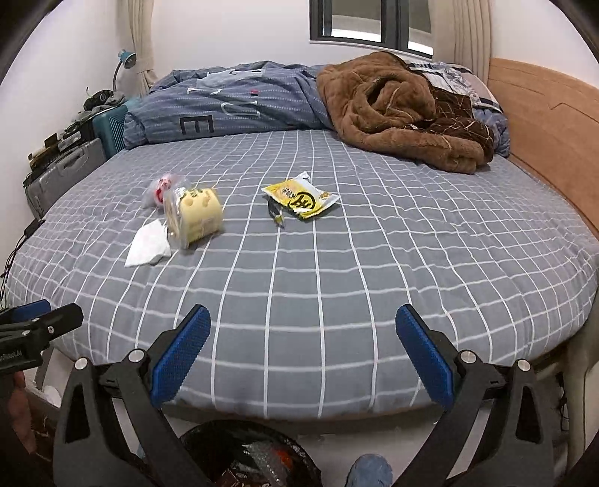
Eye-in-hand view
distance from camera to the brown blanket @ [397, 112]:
63 centimetres
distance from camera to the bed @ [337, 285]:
24 centimetres
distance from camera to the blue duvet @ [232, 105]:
75 centimetres
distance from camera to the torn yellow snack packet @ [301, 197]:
36 centimetres
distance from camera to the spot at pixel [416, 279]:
25 centimetres
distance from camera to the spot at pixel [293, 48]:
92 centimetres
